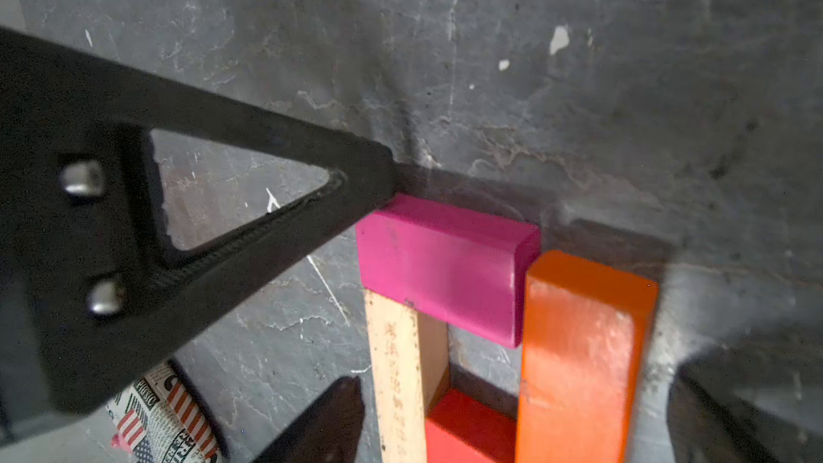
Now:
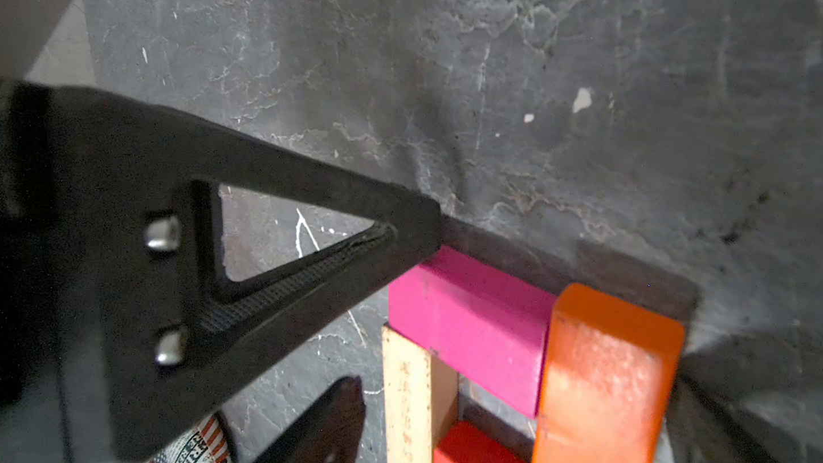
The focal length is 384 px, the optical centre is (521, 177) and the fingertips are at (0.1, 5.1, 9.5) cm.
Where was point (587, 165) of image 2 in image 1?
[567, 110]
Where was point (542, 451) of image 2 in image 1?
[526, 416]
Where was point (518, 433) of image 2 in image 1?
[509, 396]
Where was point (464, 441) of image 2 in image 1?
[456, 408]
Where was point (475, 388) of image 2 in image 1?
[463, 353]
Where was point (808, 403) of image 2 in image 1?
[802, 334]
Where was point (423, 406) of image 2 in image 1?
[412, 367]
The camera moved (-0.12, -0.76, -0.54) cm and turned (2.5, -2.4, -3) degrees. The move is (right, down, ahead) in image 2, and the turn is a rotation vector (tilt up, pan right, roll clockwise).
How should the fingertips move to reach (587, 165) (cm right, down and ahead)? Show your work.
Same point in image 1: (567, 110)
Lens distortion: small, but non-square pixels can throw off triangulation
Depth ≈ 9.9 cm
Right of the camera = (x - centre x) * depth / focal length = (587 - 521) * 9.9 / 384 = 1.7 cm
Down from the camera = (y - centre y) * depth / focal length = (165 - 177) * 9.9 / 384 = -0.3 cm
Offset = (right, down, depth) - fingertips = (1.7, -0.3, 9.9) - (0.1, 5.1, 9.5) = (1.6, -5.4, 0.4) cm
Between the fingers? no
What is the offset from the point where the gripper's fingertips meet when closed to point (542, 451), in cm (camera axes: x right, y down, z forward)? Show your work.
Same point in image 1: (526, 416)
Lens distortion: small, but non-square pixels can throw off triangulation
Depth ≈ 10.2 cm
Right of the camera ≈ 0.6 cm
Down from the camera ≈ 6.8 cm
Offset = (right, down, depth) - fingertips = (0.6, 6.8, 10.2) - (0.1, 5.1, 9.5) = (0.5, 1.7, 0.7) cm
Between the fingers? no
